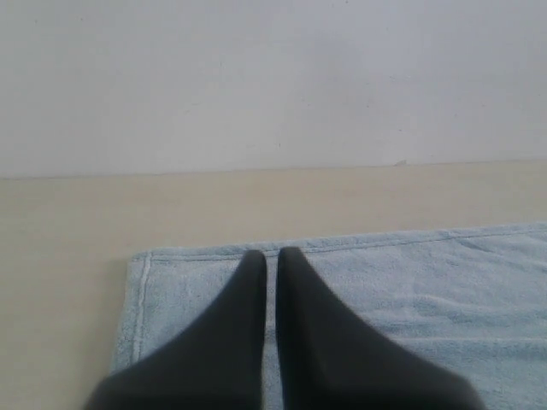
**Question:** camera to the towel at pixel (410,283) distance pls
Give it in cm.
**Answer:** Estimated at 45.0 cm.

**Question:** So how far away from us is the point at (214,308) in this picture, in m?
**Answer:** It's roughly 0.083 m from the lens.

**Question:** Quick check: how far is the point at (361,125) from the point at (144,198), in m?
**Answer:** Around 0.370 m.

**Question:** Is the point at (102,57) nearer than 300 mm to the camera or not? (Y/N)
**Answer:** N

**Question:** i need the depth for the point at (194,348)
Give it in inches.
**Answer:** Roughly 2.6 in.

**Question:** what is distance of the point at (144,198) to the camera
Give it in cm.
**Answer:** About 61.6 cm.

